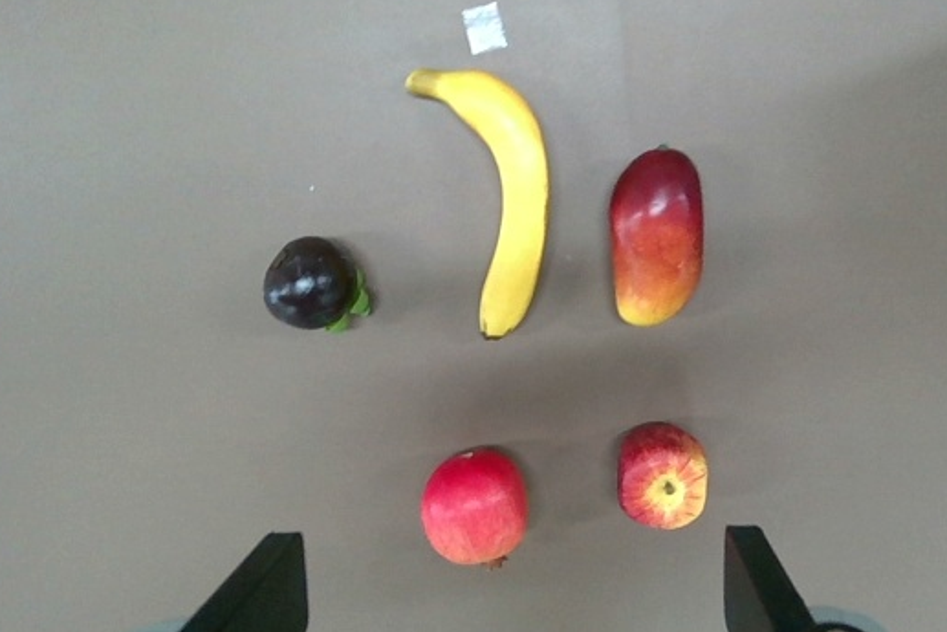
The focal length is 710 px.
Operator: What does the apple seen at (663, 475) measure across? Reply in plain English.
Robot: The apple seen at (663, 475): about 62 millimeters.
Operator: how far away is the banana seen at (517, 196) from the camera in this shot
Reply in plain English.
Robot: Maybe 473 millimeters.
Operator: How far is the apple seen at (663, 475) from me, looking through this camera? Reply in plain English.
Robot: The depth is 487 millimeters.
